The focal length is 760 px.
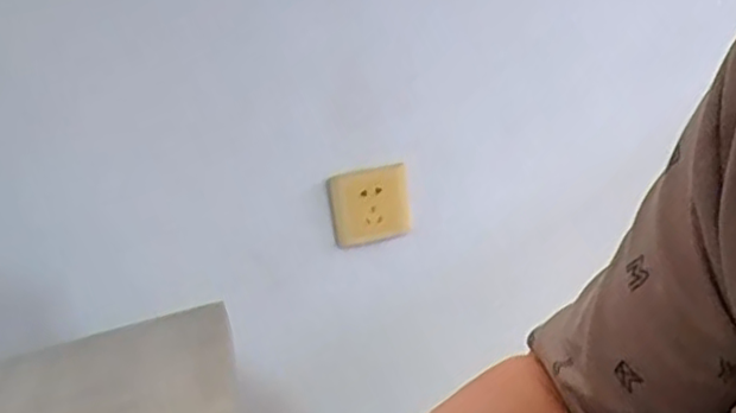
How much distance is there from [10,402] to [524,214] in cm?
56.9

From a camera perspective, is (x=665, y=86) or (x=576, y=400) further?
(x=665, y=86)

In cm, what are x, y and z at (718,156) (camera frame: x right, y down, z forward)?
(11.8, -1.7, 25.7)

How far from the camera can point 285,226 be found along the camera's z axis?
2.614 feet

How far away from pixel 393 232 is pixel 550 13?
300 millimetres

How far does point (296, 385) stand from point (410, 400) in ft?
0.455

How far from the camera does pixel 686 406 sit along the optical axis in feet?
0.981

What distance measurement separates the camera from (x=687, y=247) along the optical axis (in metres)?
0.277

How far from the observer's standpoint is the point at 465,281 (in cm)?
84.5

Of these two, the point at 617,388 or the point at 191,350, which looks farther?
the point at 191,350

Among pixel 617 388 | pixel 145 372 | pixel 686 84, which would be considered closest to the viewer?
pixel 617 388

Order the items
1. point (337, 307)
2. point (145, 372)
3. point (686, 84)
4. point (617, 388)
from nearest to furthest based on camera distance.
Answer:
point (617, 388) < point (145, 372) < point (337, 307) < point (686, 84)

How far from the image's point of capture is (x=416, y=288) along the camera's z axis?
32.81 inches

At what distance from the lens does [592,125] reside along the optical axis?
0.874m

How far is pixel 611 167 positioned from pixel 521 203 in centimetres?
12.6

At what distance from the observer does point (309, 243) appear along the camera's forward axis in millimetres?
855

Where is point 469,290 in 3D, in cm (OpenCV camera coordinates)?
(11.3, 9.3, 84.8)

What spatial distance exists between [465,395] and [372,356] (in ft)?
1.477

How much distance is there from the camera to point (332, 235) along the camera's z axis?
2.813ft

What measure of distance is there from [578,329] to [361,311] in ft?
1.622

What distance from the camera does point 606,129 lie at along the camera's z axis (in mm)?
882

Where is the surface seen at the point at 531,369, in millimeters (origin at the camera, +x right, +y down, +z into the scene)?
(80, 80, 373)

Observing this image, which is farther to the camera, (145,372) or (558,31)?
(558,31)
